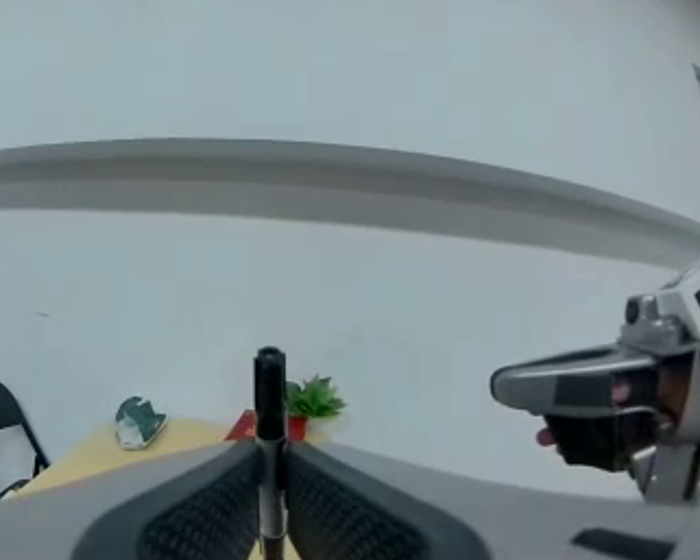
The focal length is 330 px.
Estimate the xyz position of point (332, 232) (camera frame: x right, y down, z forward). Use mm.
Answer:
(-46, -133, 908)

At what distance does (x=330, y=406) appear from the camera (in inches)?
34.47

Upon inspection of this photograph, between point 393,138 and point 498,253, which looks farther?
point 498,253

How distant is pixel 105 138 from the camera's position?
0.65 metres

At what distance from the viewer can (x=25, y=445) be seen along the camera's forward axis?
28.06 inches

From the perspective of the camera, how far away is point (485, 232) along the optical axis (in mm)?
992

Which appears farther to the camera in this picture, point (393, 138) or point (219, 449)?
point (393, 138)

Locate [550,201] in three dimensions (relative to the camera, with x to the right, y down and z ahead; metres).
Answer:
(0.667, -0.251, 1.040)

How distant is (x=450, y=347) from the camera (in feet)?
3.17

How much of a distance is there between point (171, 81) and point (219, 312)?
63.5 cm

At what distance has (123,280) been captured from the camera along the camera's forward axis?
79.7cm

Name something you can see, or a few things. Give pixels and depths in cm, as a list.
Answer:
- marker (269,456): 10.0 cm

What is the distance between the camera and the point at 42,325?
0.74 metres

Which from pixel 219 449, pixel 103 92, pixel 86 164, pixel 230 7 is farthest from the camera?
pixel 86 164

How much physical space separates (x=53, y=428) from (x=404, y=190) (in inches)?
52.93

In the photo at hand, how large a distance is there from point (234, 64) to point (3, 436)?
146.5 centimetres

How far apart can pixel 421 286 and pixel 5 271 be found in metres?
1.34

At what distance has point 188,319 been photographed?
2.730ft
